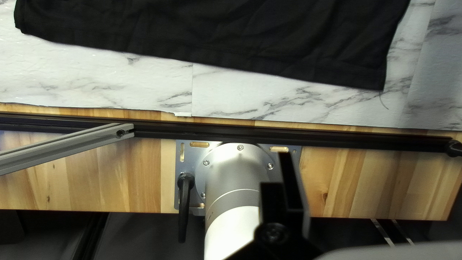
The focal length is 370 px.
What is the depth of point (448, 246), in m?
0.080
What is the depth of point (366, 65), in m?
0.506
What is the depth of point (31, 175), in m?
0.551
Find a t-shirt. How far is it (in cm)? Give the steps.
Pixel: (298, 22)
Endpoints: (17, 27), (396, 27)
Size in the image = 396 − 17 = 379 px
True size ≈ 47.1 cm
Depth = focal length × true size ÷ size in the image = 370 × 47.1 ÷ 379 = 46.0 cm
